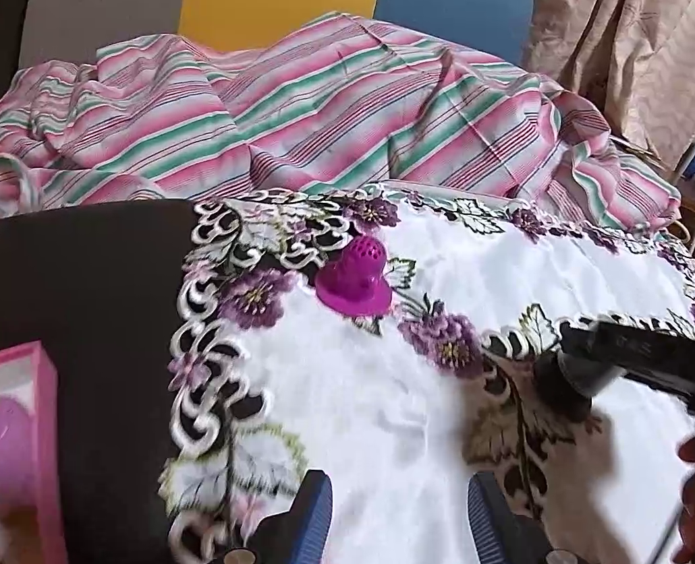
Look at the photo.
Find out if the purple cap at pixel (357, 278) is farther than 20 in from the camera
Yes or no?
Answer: no
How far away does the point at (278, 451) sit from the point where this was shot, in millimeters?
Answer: 196 mm
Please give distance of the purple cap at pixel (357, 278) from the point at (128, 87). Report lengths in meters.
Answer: 0.549 m
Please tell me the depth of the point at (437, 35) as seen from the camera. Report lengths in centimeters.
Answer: 76.4 cm
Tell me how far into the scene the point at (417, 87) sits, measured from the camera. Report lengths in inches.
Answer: 21.3 in
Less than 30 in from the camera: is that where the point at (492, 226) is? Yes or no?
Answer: yes
